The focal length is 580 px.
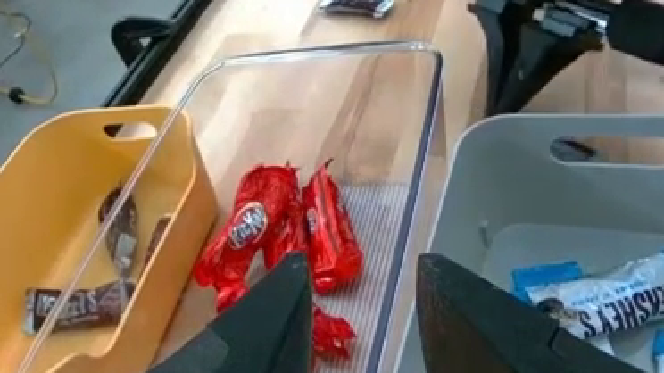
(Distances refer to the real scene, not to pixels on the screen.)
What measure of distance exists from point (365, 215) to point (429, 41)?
183mm

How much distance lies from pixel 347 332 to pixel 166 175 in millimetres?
186

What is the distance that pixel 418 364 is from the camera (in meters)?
0.24

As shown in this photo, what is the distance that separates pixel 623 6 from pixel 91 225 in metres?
0.38

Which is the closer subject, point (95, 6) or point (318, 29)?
point (318, 29)

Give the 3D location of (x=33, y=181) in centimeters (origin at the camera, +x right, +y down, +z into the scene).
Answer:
(-21.6, -0.4, 40.8)

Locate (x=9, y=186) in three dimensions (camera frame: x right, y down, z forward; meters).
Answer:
(-0.224, 0.000, 0.392)

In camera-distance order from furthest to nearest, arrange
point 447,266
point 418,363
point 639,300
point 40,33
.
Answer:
point 40,33, point 639,300, point 418,363, point 447,266

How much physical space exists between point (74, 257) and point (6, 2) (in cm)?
366.1

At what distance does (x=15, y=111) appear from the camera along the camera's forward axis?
248.7 centimetres

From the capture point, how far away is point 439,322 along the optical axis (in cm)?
9.1

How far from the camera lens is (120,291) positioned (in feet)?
1.24

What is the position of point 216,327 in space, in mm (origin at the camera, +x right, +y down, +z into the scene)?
(-15, 18, 75)

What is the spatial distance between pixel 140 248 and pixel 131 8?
9.011 ft

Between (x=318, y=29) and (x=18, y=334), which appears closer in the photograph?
(x=18, y=334)

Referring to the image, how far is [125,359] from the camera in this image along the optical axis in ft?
1.03

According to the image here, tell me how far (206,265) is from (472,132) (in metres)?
0.17

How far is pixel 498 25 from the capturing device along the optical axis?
0.36 metres

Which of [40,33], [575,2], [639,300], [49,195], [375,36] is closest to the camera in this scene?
[639,300]

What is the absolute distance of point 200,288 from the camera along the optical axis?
14.61 inches

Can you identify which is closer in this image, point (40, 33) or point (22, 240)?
point (22, 240)

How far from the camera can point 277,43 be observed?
0.55m

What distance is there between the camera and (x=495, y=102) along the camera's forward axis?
1.269ft
